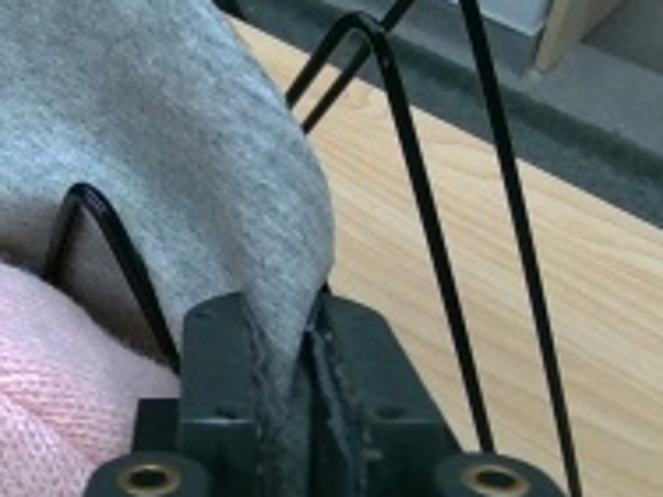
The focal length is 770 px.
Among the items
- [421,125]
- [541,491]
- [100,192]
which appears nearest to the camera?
[541,491]

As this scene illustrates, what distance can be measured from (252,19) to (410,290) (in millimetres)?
1315

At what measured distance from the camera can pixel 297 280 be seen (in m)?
0.098

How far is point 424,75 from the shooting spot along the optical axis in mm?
1438

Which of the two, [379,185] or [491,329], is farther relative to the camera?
[379,185]

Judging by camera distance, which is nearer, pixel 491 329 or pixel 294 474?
pixel 294 474

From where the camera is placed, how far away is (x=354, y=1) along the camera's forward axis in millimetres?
1584

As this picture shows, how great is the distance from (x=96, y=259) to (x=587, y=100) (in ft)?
4.579

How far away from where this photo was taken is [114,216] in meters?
0.112

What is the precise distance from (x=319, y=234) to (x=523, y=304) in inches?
9.77

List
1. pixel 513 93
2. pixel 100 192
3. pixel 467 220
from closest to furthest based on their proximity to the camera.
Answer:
1. pixel 100 192
2. pixel 467 220
3. pixel 513 93

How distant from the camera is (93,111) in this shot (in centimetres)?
11.7

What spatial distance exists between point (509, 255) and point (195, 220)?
10.39 inches

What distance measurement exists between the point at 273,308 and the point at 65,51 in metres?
0.057

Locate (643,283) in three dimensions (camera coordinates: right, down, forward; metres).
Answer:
(0.130, 0.016, 0.348)

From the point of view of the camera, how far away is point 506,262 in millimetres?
350

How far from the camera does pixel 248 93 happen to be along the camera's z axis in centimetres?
10.3

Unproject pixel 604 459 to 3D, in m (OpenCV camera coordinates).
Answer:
(0.097, 0.077, 0.289)

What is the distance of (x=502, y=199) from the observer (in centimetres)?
37.8

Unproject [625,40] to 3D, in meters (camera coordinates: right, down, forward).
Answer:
(0.531, -0.379, 1.541)

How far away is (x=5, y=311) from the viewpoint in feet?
0.247

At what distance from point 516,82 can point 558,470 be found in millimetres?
1231

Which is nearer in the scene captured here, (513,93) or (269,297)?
(269,297)
